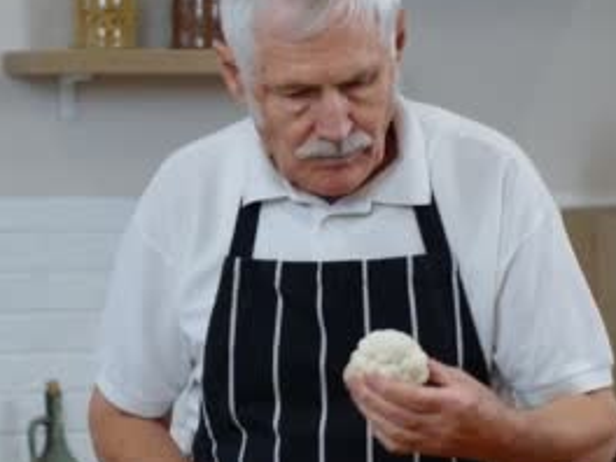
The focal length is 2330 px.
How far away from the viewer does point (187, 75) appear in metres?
4.92

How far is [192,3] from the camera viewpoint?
4.77m

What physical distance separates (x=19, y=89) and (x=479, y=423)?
91.0 inches

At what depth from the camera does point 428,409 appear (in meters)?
2.62

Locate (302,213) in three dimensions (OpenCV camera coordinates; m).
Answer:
(-0.01, -0.02, 3.08)

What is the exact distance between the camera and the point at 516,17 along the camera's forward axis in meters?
5.20

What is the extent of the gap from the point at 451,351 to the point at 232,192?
14.5 inches

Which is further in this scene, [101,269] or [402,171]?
[101,269]

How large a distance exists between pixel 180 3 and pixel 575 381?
6.54 feet

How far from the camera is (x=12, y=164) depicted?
15.7 feet

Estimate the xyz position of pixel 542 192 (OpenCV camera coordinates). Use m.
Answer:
(0.31, -0.05, 3.07)

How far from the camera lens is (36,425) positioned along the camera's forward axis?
187 inches

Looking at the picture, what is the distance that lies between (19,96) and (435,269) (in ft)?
6.33

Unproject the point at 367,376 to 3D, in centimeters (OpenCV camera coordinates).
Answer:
(7, 16, 261)

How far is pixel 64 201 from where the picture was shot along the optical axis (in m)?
4.83

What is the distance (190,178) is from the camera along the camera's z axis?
10.4 feet

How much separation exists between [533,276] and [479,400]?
398 millimetres

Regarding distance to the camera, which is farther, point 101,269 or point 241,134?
point 101,269

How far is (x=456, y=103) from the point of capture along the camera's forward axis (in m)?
5.15

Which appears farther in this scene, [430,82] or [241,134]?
[430,82]

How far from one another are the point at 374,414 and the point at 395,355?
7 centimetres
